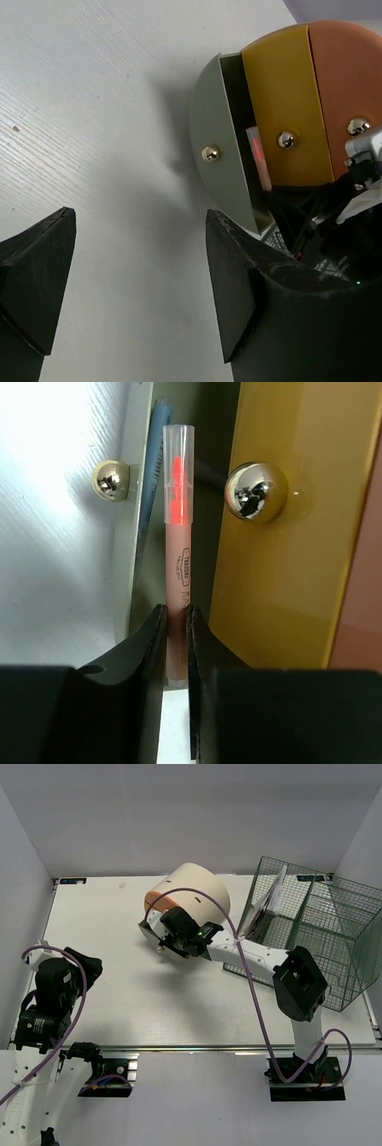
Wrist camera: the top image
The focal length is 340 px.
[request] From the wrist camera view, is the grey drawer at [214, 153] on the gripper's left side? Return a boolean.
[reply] false
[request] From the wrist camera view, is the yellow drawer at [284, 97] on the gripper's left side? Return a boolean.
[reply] false
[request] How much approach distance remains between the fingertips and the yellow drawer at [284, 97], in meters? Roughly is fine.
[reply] Along the tool axis, the yellow drawer at [284, 97] sits beyond the tool tip by 0.22 m.
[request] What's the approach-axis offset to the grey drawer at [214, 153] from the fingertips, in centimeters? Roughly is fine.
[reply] The approach-axis offset between the TCP and the grey drawer at [214, 153] is 20 cm.
